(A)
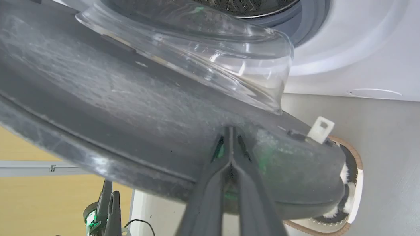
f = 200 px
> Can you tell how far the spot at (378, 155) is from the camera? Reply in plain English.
Approximately 47.3 cm.
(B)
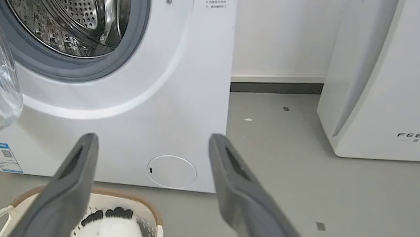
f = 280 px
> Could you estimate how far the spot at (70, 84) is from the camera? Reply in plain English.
Somewhere near 52.5 cm.
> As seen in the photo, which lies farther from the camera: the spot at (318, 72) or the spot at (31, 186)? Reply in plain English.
The farther one is the spot at (318, 72).
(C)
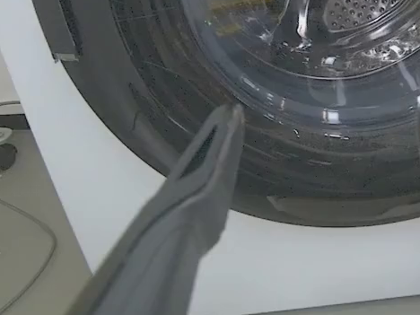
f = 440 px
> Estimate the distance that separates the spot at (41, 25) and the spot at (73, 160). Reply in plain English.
The distance is about 16.5 cm.
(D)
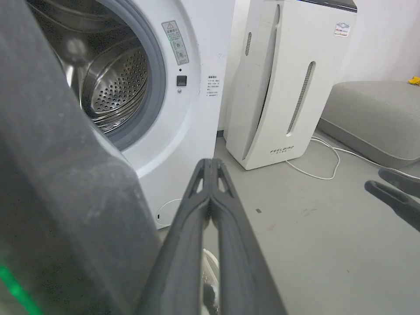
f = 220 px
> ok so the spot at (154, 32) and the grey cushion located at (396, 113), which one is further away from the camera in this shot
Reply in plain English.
It would be the grey cushion located at (396, 113).
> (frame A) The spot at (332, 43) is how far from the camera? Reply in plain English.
The spot at (332, 43) sits about 29.0 cm away.
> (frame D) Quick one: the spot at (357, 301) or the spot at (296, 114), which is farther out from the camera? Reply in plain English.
The spot at (296, 114) lies farther out.
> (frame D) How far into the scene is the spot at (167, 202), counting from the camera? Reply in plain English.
That's 62.0 cm.
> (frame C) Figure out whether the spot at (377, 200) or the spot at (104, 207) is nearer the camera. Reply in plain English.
That's the spot at (377, 200).
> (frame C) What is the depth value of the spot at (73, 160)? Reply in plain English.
Maybe 48.7 cm.
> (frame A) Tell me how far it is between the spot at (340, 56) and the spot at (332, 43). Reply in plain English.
approx 3.6 cm
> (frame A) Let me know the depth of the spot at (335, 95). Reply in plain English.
That's 53.2 cm.
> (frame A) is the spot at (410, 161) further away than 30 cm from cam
yep
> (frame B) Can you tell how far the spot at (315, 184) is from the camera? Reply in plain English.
The spot at (315, 184) sits about 76.1 cm away.
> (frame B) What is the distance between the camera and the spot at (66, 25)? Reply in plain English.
The spot at (66, 25) sits about 75.4 cm away.
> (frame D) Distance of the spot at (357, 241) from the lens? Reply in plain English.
Close to 74.9 cm.
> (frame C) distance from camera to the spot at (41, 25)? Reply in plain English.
About 35.5 cm.
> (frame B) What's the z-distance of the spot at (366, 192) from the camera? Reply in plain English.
74.7 cm.
